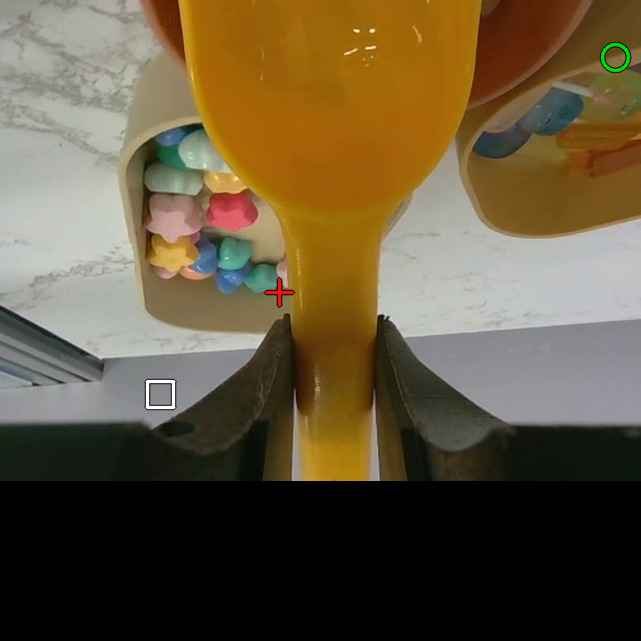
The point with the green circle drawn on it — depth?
12.5 cm

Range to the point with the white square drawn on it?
54.4 cm

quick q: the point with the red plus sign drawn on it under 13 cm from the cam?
No

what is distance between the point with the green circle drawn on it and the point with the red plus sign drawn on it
20.7 cm

